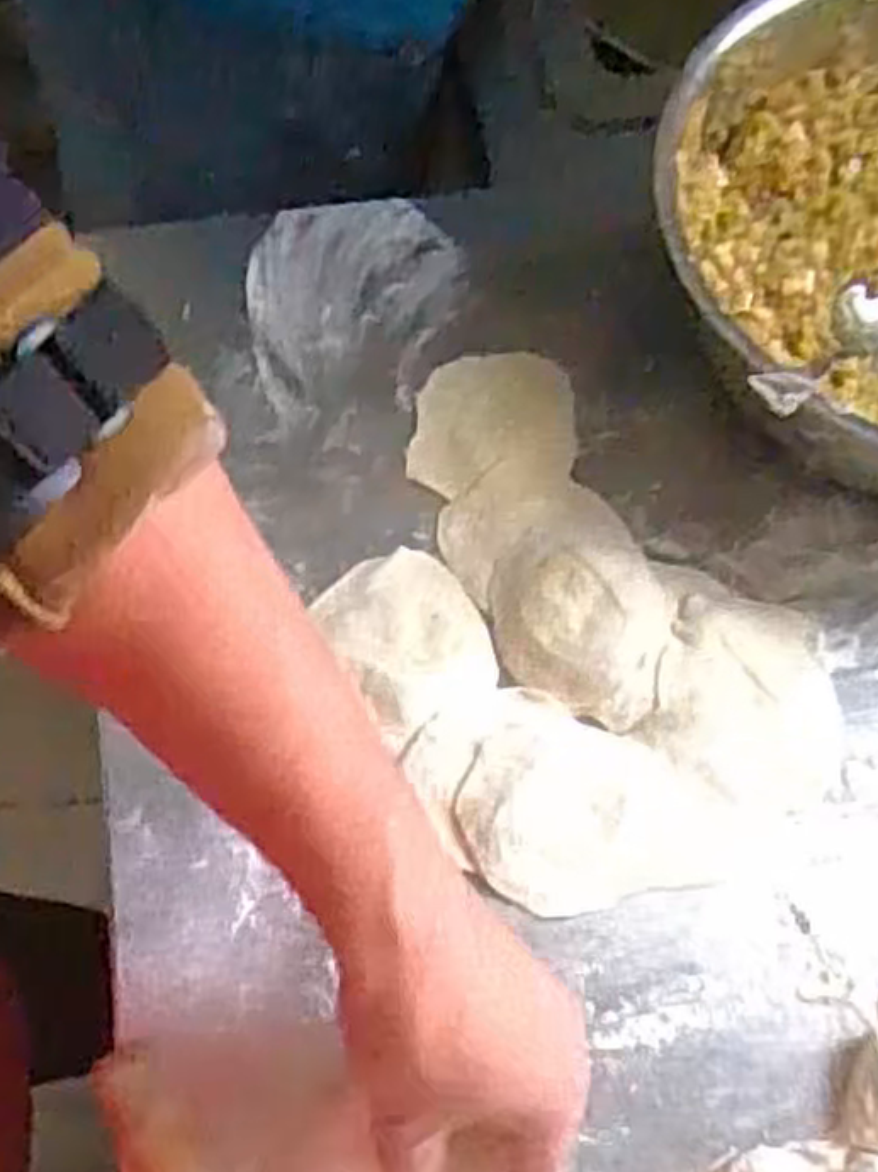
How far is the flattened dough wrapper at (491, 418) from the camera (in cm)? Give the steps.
Endpoints: (406, 447), (578, 446)
Real span ≈ 7.4 cm
Span in pixels = √((578 − 406)² + (447 − 446)²) = 172 px
Focal length ≈ 1240 px
Depth = focal length × real span / span in pixels = 1240 × 7.4 / 172 = 53.3 cm
